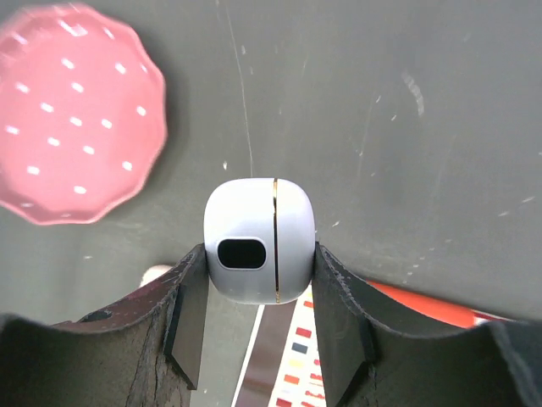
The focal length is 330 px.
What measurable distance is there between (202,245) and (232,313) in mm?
187

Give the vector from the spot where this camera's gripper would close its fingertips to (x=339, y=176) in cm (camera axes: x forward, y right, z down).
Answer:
(14.8, 6.5, -4.6)

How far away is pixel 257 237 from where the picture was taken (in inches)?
4.94

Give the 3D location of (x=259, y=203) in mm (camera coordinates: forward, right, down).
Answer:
(126, -4, -1)

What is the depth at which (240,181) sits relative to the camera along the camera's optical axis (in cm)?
13.5

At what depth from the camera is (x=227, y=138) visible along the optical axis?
305 millimetres

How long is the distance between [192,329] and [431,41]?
31.1cm

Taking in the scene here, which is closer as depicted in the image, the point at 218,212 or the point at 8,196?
the point at 218,212

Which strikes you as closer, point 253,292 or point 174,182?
point 253,292

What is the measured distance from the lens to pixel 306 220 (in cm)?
12.8

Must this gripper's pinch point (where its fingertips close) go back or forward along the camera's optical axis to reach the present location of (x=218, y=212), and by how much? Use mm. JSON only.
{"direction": "back", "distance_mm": 22}

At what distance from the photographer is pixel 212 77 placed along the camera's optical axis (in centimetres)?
30.6

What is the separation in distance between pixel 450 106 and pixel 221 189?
0.251 meters

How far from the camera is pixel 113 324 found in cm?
6.6

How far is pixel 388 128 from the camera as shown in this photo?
0.964 ft

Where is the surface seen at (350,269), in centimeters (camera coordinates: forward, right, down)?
(29.7, 7.1, 5.6)

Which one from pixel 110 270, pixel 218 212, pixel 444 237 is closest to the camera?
pixel 218 212

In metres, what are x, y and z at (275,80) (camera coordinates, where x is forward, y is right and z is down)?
(0.301, 0.004, -0.114)

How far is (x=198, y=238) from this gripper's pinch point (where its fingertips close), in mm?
171

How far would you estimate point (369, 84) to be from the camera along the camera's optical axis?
0.295 metres

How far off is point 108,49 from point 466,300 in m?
0.394

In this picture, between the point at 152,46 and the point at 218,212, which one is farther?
the point at 152,46

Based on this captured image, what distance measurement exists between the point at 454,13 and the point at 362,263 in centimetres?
23.5

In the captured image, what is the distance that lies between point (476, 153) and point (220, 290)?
265 millimetres

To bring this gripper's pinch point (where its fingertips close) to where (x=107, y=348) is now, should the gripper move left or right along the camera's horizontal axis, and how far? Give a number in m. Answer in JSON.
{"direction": "left", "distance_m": 0.020}

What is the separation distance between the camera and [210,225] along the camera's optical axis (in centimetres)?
12.8

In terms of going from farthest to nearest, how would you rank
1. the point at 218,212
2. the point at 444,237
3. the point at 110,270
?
1. the point at 110,270
2. the point at 444,237
3. the point at 218,212
